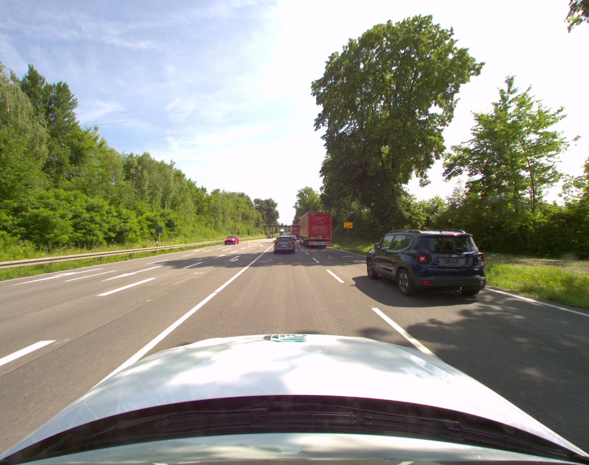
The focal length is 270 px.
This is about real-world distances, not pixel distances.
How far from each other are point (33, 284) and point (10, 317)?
6.02 m

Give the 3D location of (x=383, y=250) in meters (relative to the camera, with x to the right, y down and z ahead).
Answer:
(2.72, 0.54, 8.34)

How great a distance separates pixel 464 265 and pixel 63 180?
3682 cm

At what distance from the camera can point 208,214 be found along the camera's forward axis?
77230mm

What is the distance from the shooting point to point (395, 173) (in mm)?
19921

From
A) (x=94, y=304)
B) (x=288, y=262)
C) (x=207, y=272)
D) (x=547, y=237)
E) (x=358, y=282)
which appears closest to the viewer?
(x=94, y=304)

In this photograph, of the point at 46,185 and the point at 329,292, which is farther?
the point at 46,185

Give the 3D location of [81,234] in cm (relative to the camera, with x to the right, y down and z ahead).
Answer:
(-1852, 19, 2222)

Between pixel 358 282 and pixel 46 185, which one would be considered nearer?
pixel 358 282

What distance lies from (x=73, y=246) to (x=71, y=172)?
10.6 metres

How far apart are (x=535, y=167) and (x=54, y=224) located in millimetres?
31584

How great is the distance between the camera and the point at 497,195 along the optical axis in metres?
17.8

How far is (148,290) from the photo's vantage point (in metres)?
7.60

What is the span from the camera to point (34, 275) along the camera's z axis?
12812 mm

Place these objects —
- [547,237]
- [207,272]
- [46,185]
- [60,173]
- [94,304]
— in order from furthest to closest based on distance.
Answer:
[60,173], [46,185], [547,237], [207,272], [94,304]

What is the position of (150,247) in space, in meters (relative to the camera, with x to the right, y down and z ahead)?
(-16.45, 1.72, 29.52)

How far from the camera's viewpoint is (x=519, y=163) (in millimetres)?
15857

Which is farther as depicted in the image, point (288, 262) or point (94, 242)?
point (94, 242)

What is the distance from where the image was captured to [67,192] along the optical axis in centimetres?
2484

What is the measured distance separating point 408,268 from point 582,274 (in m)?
6.20

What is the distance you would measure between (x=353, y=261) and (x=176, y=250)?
78.5ft

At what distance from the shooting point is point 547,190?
617 inches

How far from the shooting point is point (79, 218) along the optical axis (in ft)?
74.3
